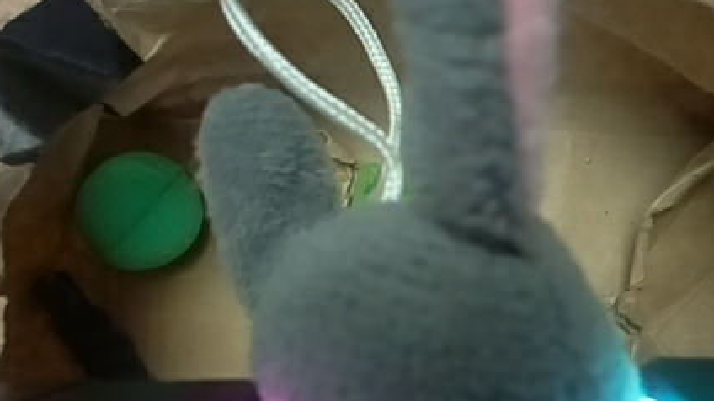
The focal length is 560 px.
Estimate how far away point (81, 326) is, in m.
0.187
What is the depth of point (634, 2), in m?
0.148
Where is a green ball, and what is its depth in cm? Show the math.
Pixel: (137, 213)
Edge pixels: (92, 246), (189, 173)
Apparent span = sqrt((189 - 92)^2 + (246 - 173)^2) = 121 px
True span: about 3.8 cm
Distance = focal length * true span / apparent span = 560 * 3.8 / 121 = 17.6 cm
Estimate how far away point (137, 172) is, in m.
0.178
